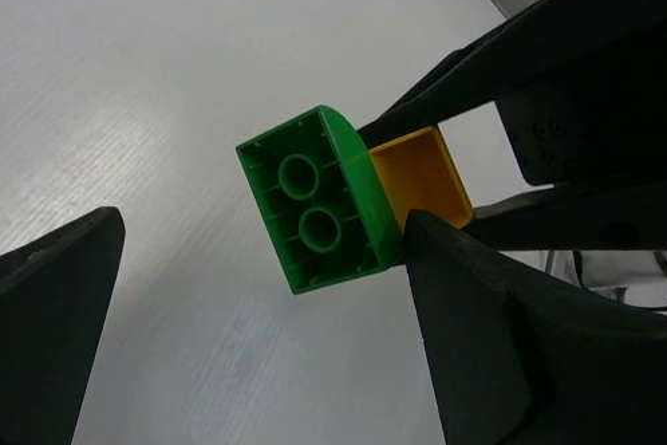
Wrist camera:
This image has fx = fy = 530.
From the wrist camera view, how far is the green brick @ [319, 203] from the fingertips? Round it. The Euclidean distance from the gripper fingertips to the green brick @ [319, 203] is 2 cm.
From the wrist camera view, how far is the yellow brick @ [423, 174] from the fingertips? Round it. The Euclidean distance from the gripper fingertips to the yellow brick @ [423, 174] is 5 cm.
